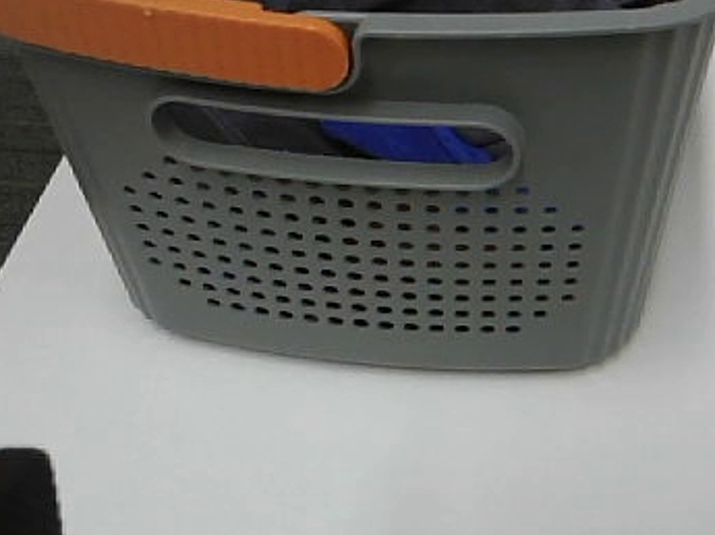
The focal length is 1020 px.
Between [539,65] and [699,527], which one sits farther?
[699,527]

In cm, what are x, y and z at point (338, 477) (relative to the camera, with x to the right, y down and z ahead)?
(-0.7, 8.4, 41.3)

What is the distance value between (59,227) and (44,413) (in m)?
0.108

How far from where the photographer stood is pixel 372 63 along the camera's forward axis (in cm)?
30.0

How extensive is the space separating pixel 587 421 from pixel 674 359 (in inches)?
2.04

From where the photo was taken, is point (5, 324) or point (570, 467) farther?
point (5, 324)

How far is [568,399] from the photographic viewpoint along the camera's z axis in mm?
427

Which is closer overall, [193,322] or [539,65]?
[539,65]

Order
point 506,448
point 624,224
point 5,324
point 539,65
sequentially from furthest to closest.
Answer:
point 5,324 → point 506,448 → point 624,224 → point 539,65

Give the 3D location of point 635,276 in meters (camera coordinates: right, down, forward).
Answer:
(0.109, 0.004, 0.394)

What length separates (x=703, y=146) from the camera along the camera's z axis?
522mm

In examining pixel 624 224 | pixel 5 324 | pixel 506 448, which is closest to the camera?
pixel 624 224

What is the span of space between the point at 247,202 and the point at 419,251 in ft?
0.209

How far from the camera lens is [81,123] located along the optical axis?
36.3 cm

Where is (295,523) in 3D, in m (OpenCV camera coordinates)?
(-0.023, 0.098, 0.402)

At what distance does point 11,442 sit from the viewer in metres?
0.438

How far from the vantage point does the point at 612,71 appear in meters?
0.298

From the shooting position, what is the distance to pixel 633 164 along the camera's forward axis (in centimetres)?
33.5

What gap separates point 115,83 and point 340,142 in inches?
5.35

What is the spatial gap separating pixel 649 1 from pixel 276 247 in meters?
0.241

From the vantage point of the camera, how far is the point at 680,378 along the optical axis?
42.9 cm

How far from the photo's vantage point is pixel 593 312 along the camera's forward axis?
40.0 centimetres

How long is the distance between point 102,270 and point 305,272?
13.9 cm
